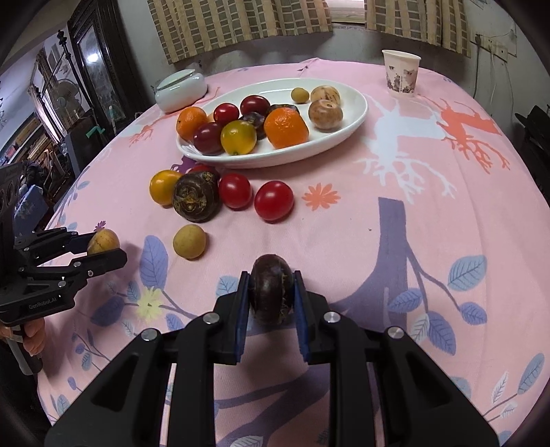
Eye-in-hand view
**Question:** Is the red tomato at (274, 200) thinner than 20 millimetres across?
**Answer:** No

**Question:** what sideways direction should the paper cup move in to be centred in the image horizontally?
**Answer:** Left

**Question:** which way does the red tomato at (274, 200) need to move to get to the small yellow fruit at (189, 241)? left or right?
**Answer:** Left

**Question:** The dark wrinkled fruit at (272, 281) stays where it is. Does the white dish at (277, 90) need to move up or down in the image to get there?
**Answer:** Down

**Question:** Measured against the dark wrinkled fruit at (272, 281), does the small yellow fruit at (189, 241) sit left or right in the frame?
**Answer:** Left

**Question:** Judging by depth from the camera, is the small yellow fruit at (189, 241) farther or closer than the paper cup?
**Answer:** Closer

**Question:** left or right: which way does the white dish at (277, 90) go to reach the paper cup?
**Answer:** Right

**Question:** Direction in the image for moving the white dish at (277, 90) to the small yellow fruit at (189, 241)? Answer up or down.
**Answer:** Down

